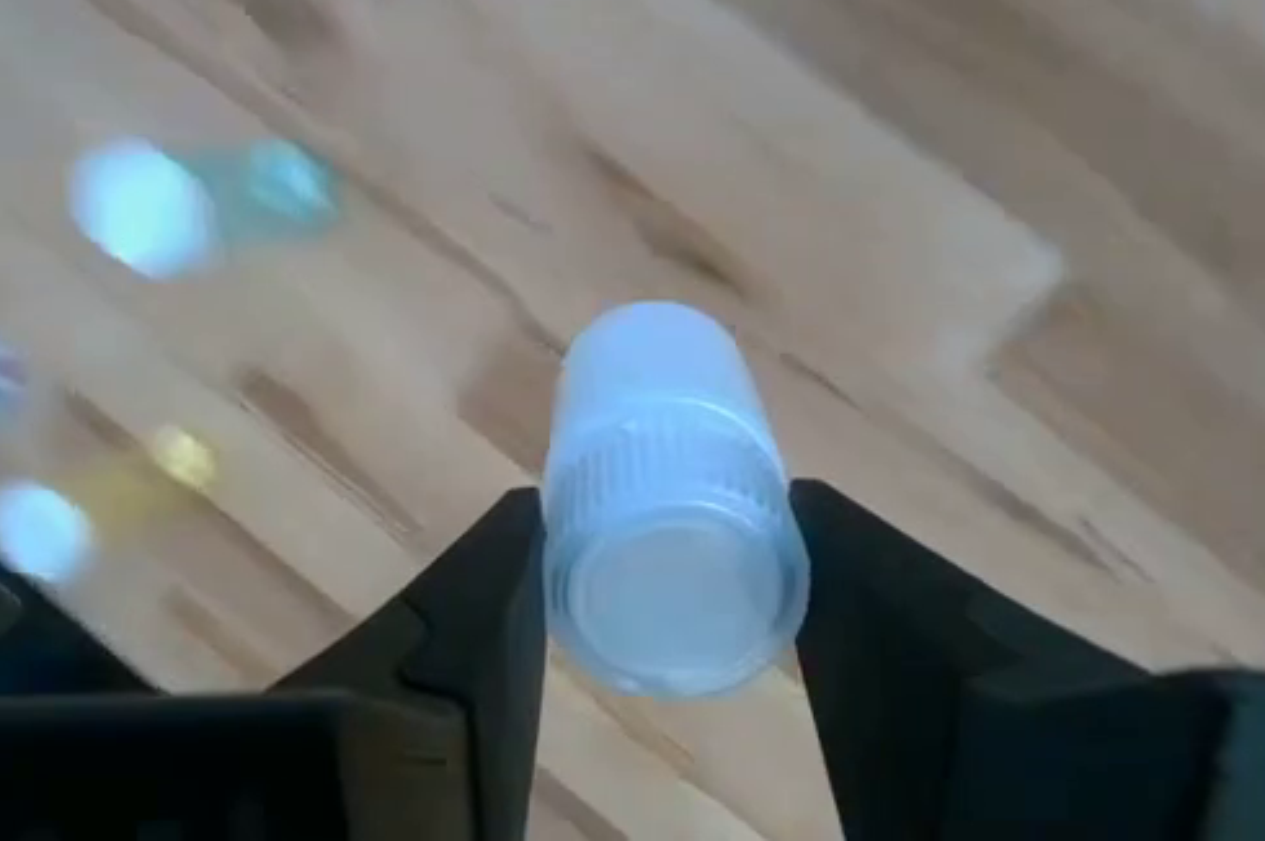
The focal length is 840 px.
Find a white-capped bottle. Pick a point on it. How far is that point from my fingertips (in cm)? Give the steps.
Where the fingertips would meet: at (671, 522), depth: about 10.9 cm
White-capped bottle: at (667, 512), depth: about 9.1 cm
Ahead = object depth - fingertip depth = 9.1 - 10.9 = -1.8 cm
Right of the fingertips: about -0.2 cm
Down from the fingertips: about -0.4 cm
Straight-line distance = sqrt(ahead^2 + right^2 + down^2) = sqrt((-1.8)^2 + (-0.2)^2 + (-0.4)^2) = 1.9 cm
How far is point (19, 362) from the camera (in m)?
0.294
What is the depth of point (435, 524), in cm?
26.3
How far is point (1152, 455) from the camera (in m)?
0.197
